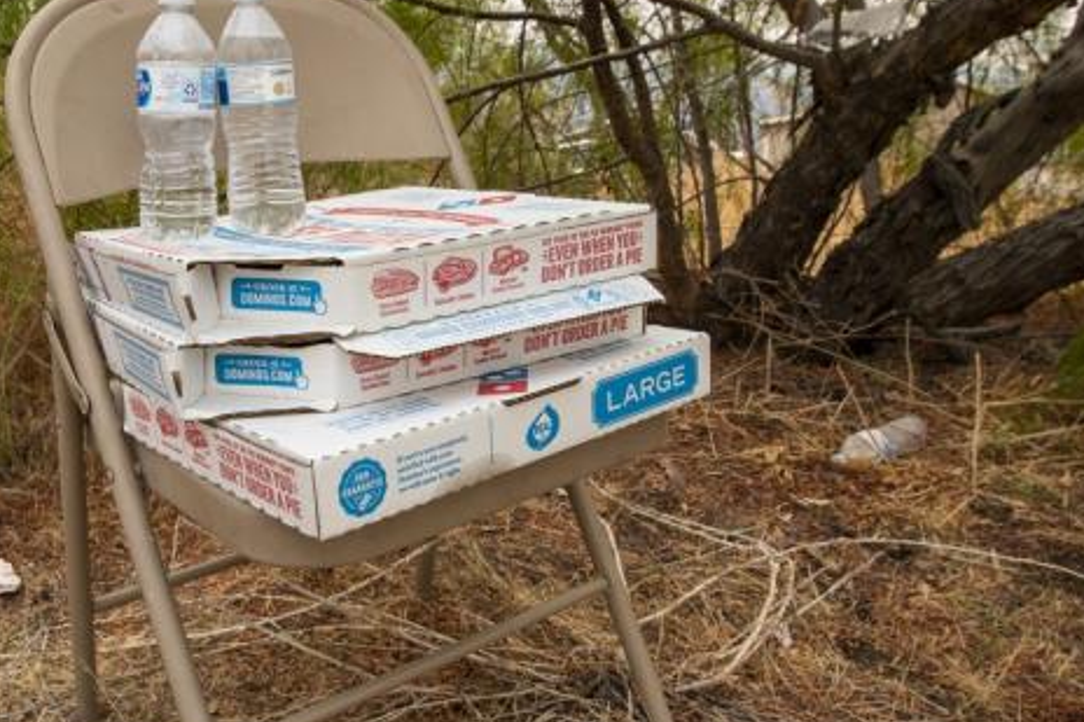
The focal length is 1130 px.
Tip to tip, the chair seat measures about 35.6 cm.
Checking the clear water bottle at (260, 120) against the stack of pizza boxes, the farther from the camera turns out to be the clear water bottle.
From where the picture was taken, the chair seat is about 75.4 cm away.
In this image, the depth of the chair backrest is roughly 93.4 cm.
